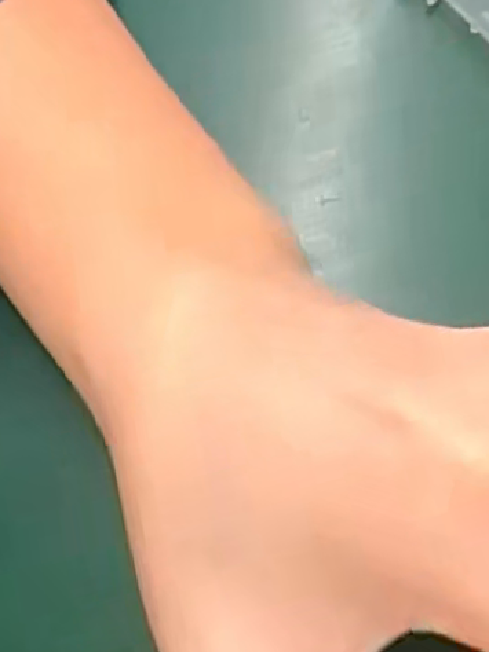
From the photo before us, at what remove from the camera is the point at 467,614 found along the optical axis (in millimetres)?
102

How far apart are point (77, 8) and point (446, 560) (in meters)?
0.140

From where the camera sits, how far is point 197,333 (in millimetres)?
147

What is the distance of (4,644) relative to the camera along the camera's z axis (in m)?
0.204

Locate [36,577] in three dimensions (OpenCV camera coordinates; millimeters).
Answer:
(-48, 58, 208)

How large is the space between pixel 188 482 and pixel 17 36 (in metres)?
0.099

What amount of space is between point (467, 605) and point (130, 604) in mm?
122

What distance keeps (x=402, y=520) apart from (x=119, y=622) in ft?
0.393

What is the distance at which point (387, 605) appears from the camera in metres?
0.109

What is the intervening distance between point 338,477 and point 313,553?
0.41 inches

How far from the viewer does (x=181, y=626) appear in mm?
129

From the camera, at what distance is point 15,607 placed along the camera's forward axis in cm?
20.6

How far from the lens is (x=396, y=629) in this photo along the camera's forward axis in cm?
11.2

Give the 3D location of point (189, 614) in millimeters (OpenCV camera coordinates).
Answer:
(-8, 42, 128)

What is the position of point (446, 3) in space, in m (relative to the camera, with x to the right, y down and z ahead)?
(0.054, -0.087, 0.225)

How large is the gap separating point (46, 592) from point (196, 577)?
9.2 centimetres

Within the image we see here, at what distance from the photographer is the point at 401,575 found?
0.105 metres

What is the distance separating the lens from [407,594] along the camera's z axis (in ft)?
0.349
